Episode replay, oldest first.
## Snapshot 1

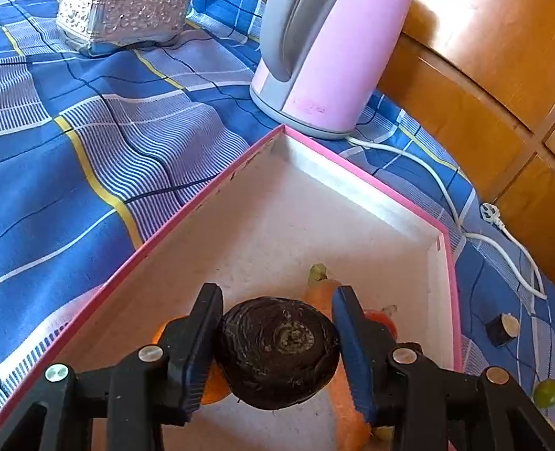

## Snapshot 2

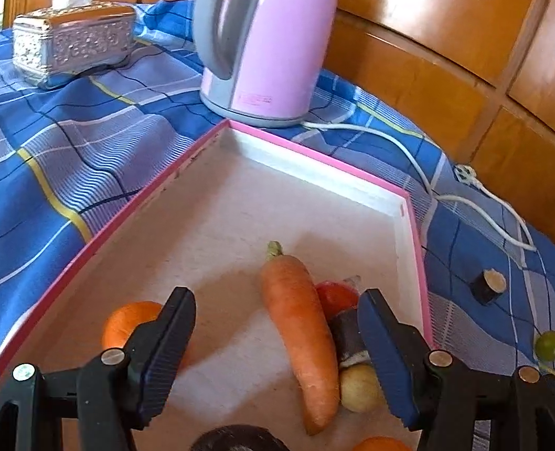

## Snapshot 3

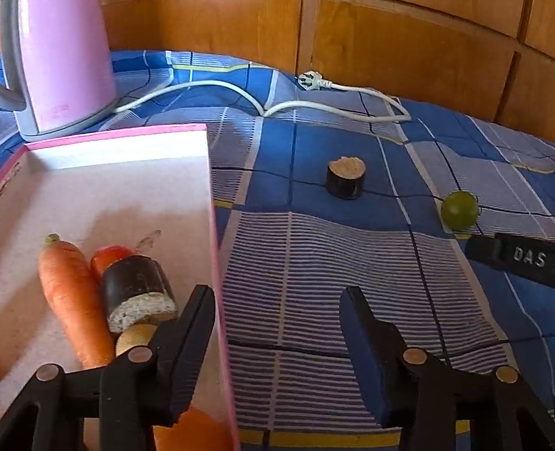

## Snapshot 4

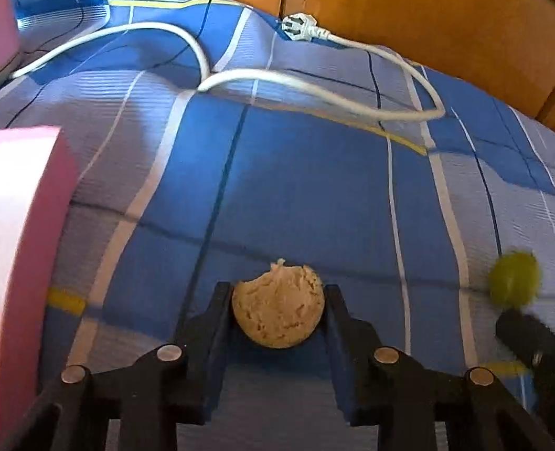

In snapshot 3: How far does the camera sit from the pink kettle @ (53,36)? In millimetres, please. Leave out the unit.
233
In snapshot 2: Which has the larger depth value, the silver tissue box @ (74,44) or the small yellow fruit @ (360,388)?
silver tissue box
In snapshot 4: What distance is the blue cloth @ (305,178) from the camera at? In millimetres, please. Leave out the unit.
172
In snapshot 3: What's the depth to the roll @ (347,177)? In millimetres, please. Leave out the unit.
250
